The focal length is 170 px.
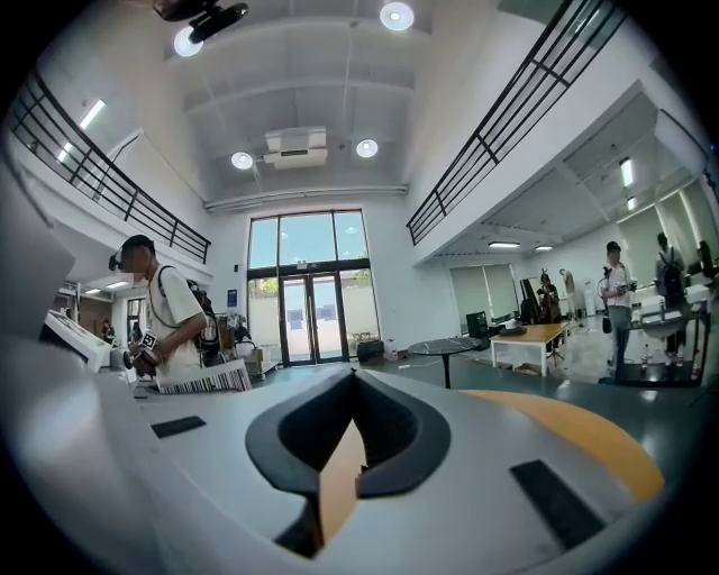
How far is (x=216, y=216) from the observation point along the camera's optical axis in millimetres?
4014

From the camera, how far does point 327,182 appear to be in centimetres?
431.8

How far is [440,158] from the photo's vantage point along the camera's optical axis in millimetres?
2712

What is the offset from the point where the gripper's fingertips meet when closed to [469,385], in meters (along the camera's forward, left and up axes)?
(1.872, -1.628, -1.325)

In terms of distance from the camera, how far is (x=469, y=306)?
14.643ft

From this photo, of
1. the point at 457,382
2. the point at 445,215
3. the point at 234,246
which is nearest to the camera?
the point at 457,382

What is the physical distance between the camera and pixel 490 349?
336.7cm

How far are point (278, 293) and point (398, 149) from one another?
517.8 centimetres

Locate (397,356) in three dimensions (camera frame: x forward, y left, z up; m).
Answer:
(3.711, -0.947, -1.543)

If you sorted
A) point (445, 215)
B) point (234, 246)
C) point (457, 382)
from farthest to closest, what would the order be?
point (234, 246)
point (445, 215)
point (457, 382)

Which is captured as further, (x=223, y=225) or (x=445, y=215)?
(x=223, y=225)

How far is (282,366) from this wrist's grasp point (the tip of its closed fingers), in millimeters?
4470

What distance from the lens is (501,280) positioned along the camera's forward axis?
4.868 metres

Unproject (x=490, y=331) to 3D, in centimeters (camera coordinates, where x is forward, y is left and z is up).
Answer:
(401.1, -381.6, -119.4)

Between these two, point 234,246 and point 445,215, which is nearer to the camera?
point 445,215

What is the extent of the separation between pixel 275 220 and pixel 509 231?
5.945m

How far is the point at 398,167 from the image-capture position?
4.252m

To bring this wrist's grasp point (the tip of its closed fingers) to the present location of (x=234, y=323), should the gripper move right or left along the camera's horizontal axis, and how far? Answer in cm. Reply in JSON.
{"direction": "left", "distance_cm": 275.4}

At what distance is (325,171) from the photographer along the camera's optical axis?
4400 millimetres

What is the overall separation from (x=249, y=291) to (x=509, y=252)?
28.294 ft

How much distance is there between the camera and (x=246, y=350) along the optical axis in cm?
292.7

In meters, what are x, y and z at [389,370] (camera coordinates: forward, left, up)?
(3.118, -0.651, -1.578)

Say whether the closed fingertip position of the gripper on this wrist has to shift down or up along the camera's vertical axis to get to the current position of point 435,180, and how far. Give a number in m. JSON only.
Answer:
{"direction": "up", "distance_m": 2.424}

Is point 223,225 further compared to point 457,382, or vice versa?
point 223,225

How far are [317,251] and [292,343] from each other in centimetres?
248.4

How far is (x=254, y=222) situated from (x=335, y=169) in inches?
113.40

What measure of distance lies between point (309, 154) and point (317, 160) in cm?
26.6
